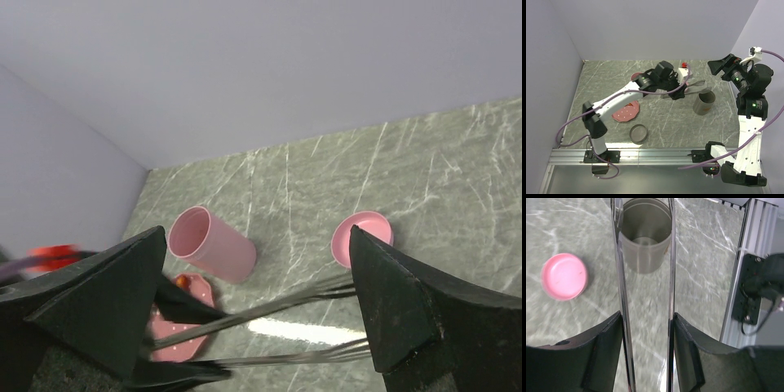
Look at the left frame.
- side offset the pink cup at (209, 244): 3.9 inches to the left
